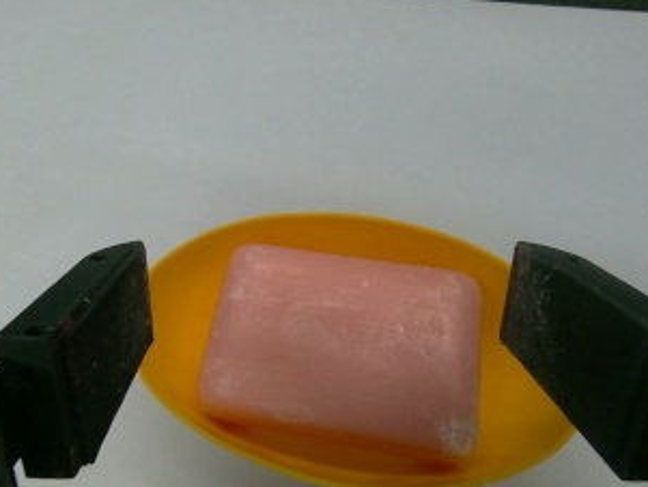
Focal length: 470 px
I'm curious how long the pink rounded rectangular soap bar is. A rough figure will do. Spell it out.
Seven centimetres.

How wide is the pink rounded rectangular soap bar from the gripper's point of view? A rough figure will do. Spell it out.
Five centimetres.

Measure the pink rounded rectangular soap bar @ [341, 360] to the glossy yellow oval plastic dish @ [524, 427], straight line. A rough figure will do. Spell it out.
Five centimetres.

